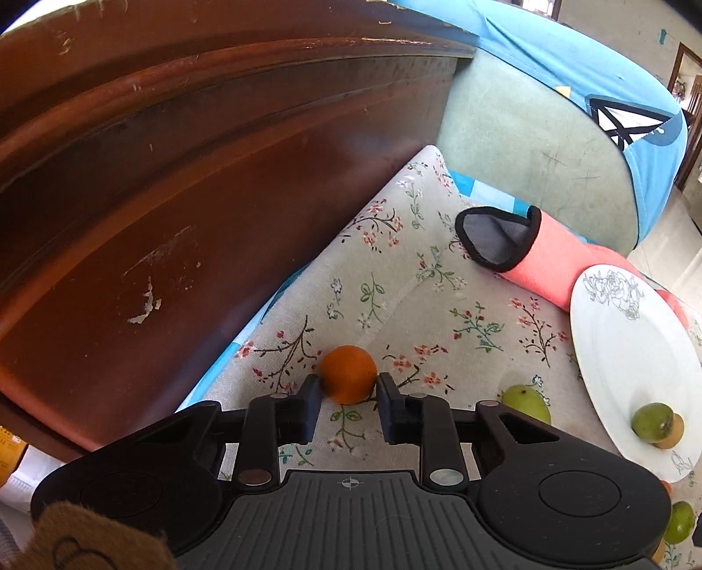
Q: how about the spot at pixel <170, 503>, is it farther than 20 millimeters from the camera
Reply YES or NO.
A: YES
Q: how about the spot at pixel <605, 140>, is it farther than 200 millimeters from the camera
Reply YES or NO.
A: YES
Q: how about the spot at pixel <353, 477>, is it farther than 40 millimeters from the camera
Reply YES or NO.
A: YES
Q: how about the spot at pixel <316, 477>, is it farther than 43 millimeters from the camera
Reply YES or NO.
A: YES
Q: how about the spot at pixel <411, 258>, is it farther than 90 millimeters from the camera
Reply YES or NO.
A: YES
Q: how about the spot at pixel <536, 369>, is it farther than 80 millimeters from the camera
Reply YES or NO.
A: YES
